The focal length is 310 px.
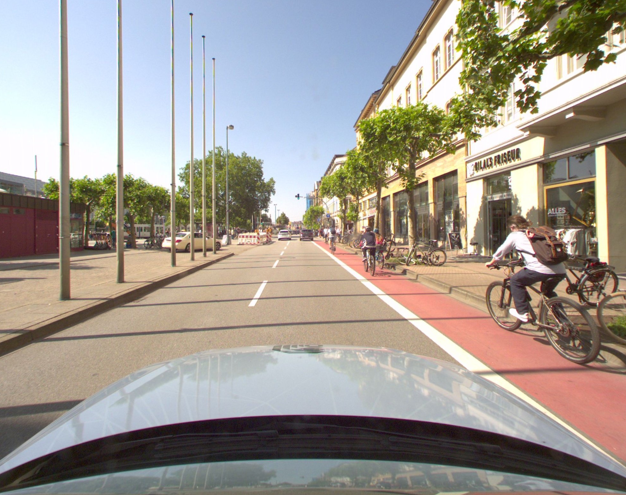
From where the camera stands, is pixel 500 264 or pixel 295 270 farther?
pixel 295 270

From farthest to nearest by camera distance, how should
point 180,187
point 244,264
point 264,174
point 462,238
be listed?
point 264,174, point 180,187, point 462,238, point 244,264

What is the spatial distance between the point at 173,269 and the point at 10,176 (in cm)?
8509

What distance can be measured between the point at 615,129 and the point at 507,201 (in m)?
6.11

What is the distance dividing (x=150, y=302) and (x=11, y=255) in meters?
15.1

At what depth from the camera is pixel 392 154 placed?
15.2 metres

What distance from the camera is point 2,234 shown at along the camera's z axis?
1477 centimetres

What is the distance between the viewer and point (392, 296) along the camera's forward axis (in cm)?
713

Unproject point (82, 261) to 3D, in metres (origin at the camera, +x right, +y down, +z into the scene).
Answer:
(-10.77, 0.65, 13.79)

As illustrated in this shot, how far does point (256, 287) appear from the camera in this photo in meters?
8.09

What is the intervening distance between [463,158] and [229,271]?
13.8 meters

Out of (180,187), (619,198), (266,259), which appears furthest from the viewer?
(180,187)

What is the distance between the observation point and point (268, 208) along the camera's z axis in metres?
60.4

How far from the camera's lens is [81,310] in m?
5.48

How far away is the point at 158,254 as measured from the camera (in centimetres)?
1954

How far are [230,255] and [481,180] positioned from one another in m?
13.9

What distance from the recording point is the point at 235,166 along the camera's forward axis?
5469 centimetres

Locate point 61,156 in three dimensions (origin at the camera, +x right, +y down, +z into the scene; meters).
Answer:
(-5.22, -1.86, 5.96)

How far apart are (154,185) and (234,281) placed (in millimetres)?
24655

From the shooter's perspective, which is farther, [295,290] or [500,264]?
[295,290]

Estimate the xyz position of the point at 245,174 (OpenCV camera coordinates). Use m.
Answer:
(-13.64, -14.35, 59.85)

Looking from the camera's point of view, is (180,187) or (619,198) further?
(180,187)

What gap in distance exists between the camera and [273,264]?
13.2 metres
